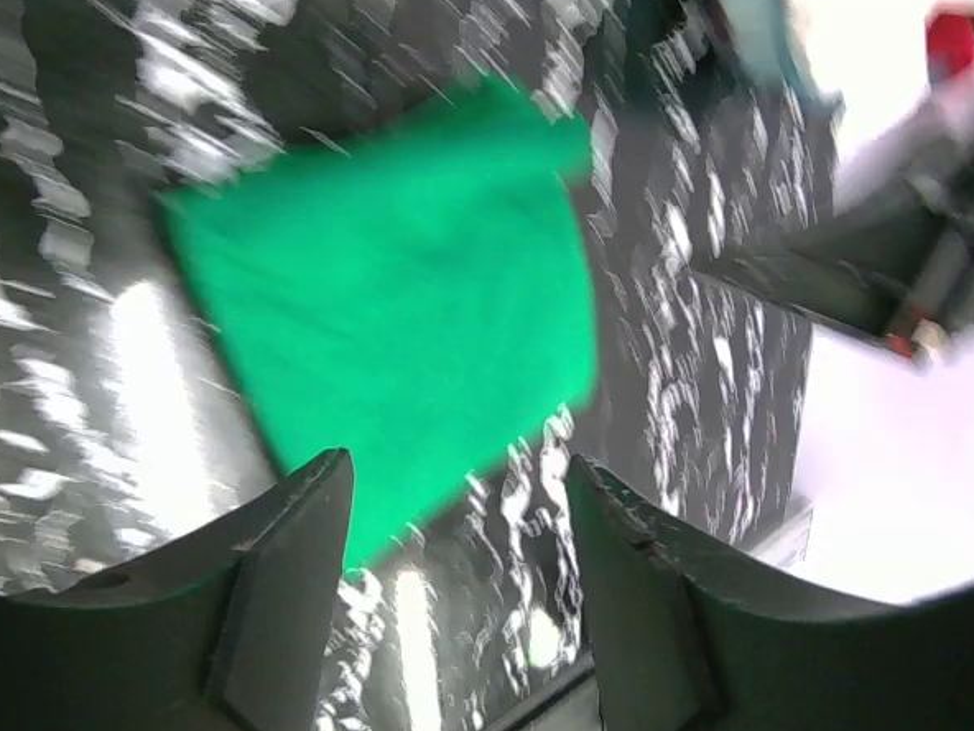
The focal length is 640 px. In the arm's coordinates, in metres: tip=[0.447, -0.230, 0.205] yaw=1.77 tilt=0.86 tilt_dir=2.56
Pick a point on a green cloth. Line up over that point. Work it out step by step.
Green cloth: pixel (392, 285)
Going straight down, the gripper lands at: (196, 329)
Error right in the picture ≈ 0.088 m
Error up in the picture ≈ 0.016 m
Picture right, in the arm's axes = (cos(yaw), sin(yaw)) = (cos(1.77), sin(1.77)) = (-0.198, 0.980)
Picture up, in the arm's axes = (-sin(yaw), cos(yaw)) = (-0.980, -0.198)
Move = error right · picture right + error up · picture up = 0.088 · (-0.198, 0.980) + 0.016 · (-0.980, -0.198) = (-0.033, 0.083) m
Target = tip + move = (0.447, -0.230) + (-0.033, 0.083) = (0.414, -0.147) m
Length of the move = √((-0.033)² + 0.083²) = 0.089 m
Lined up to begin with (within 0.02 m)? 0.089 ≥ 0.02, so no
